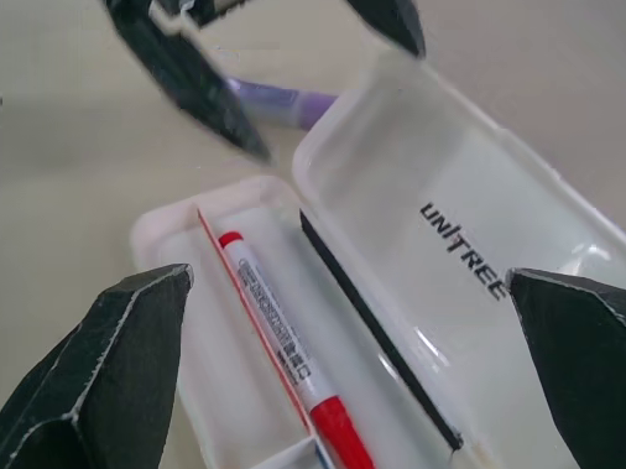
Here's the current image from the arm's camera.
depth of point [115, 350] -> 2.7 inches
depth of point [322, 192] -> 9.8 inches
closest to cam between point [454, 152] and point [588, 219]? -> Point [588, 219]
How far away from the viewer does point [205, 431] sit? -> 7.8 inches
